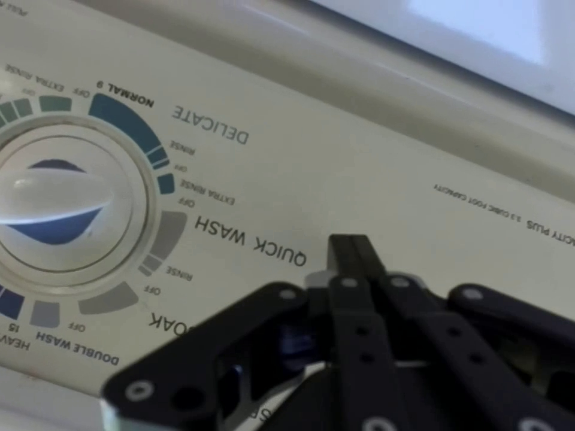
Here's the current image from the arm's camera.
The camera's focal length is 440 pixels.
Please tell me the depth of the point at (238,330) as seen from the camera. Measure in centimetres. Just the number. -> 10.3
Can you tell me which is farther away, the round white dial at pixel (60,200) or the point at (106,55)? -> point at (106,55)
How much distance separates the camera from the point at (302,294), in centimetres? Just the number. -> 12.1
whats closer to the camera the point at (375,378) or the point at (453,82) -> point at (375,378)
